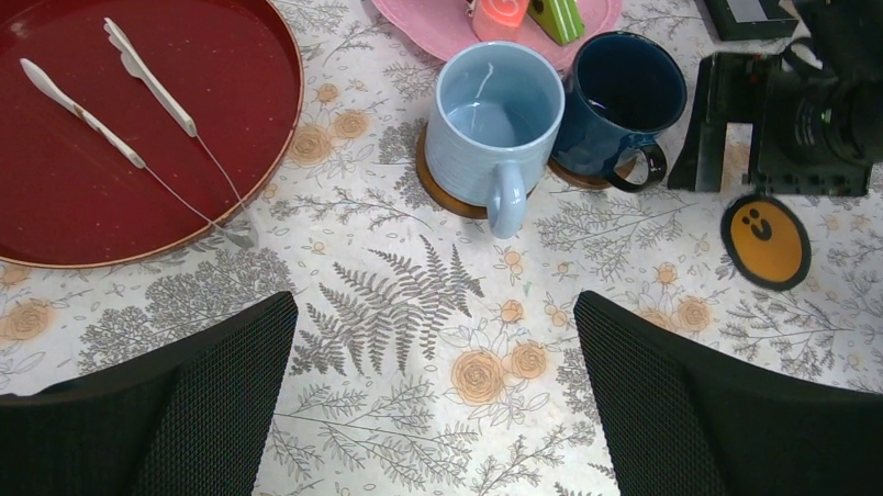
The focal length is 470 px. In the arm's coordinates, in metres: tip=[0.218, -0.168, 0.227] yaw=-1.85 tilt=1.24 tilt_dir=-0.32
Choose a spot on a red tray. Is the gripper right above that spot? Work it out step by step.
Red tray: at (44, 189)
Going straight down, the gripper lands at: (407, 366)
Gap right in the image ≈ -0.288 m
Gap up in the image ≈ 0.131 m
Image right, in the arm's axes = (cos(yaw), sin(yaw)) = (cos(-1.85), sin(-1.85)) = (-0.276, -0.961)
Image up, in the arm's axes = (-sin(yaw), cos(yaw)) = (0.961, -0.276)
Move = gap right × image right + gap up × image up = -0.288 × (-0.276, -0.961) + 0.131 × (0.961, -0.276) = (0.205, 0.241) m
New position = tip + move = (0.218, -0.168) + (0.205, 0.241) = (0.423, 0.073) m
Length of the move = √(0.205² + 0.241²) = 0.316 m
Lined up (within 0.02 m)? 0.316 ≥ 0.02, so no
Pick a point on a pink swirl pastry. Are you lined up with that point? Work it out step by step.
Pink swirl pastry: at (501, 2)
Going straight down, the gripper lands at: (407, 366)
Gap right in the image ≈ 0.074 m
Gap up in the image ≈ 0.321 m
Image right, in the arm's axes = (cos(yaw), sin(yaw)) = (cos(-1.85), sin(-1.85)) = (-0.276, -0.961)
Image up, in the arm's axes = (-sin(yaw), cos(yaw)) = (0.961, -0.276)
Move = gap right × image right + gap up × image up = 0.074 × (-0.276, -0.961) + 0.321 × (0.961, -0.276) = (0.288, -0.160) m
New position = tip + move = (0.218, -0.168) + (0.288, -0.160) = (0.506, -0.328) m
Length of the move = √(0.288² + (-0.160)²) = 0.329 m
Lined up (within 0.02 m)? 0.329 ≥ 0.02, so no
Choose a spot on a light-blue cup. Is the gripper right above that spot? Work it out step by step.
Light-blue cup: at (493, 117)
Going straight down, the gripper lands at: (407, 366)
Gap right in the image ≈ 0.067 m
Gap up in the image ≈ 0.209 m
Image right, in the arm's axes = (cos(yaw), sin(yaw)) = (cos(-1.85), sin(-1.85)) = (-0.276, -0.961)
Image up, in the arm's axes = (-sin(yaw), cos(yaw)) = (0.961, -0.276)
Move = gap right × image right + gap up × image up = 0.067 × (-0.276, -0.961) + 0.209 × (0.961, -0.276) = (0.182, -0.122) m
New position = tip + move = (0.218, -0.168) + (0.182, -0.122) = (0.400, -0.290) m
Length of the move = √(0.182² + (-0.122)²) = 0.219 m
Lined up (within 0.02 m)? 0.219 ≥ 0.02, so no
